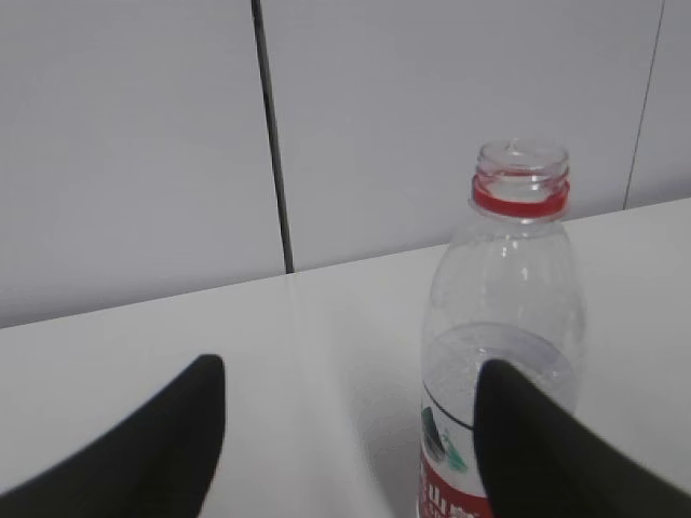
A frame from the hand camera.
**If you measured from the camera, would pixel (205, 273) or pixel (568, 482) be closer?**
pixel (568, 482)

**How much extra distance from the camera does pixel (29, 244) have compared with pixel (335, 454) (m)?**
0.134 m

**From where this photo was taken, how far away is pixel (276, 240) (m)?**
0.525 m

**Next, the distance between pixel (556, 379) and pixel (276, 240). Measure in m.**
0.364 m

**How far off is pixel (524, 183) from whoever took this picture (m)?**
0.172 m

